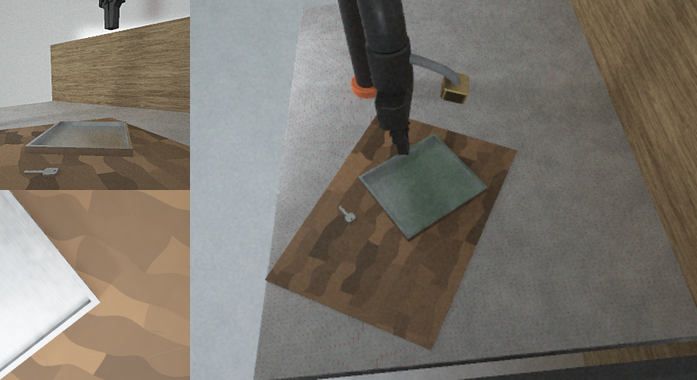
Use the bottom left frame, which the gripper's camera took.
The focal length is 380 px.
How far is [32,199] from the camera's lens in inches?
15.04

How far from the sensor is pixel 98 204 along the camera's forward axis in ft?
1.279

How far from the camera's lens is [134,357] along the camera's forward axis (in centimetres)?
42.9

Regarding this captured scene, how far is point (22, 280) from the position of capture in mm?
395

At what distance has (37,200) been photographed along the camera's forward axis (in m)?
0.383

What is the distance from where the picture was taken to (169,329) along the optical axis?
0.426m
